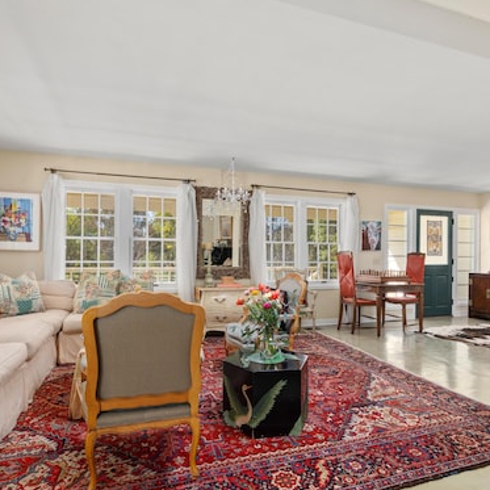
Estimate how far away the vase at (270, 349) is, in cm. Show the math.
Edges: (272, 330), (272, 365)
Actual span ≈ 24.8 cm
Span in pixels = 365 - 330 = 35 px
Focal length ≈ 370 px
Depth = focal length · actual span / span in pixels = 370 · 24.8 / 35 = 262.2 cm
